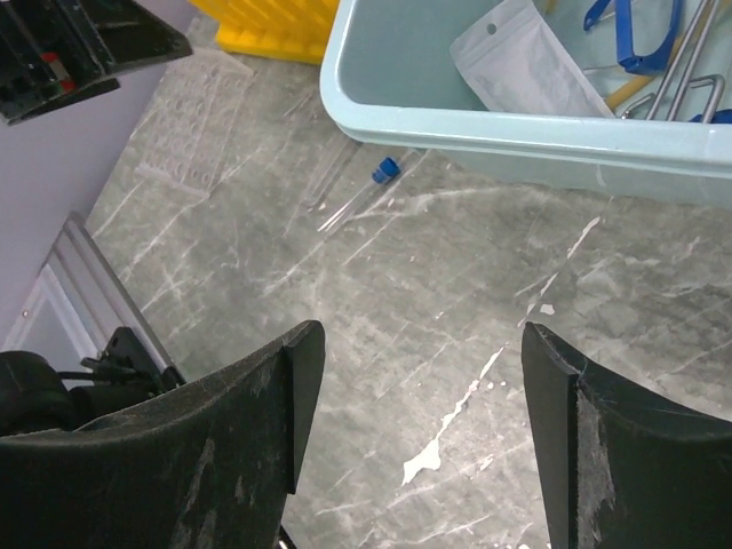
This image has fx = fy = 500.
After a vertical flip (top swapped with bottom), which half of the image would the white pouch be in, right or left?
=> right
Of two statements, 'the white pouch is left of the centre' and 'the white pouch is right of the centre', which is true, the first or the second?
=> the second
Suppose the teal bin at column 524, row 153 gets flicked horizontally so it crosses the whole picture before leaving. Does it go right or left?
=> left
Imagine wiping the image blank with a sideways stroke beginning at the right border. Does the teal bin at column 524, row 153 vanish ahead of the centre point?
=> yes
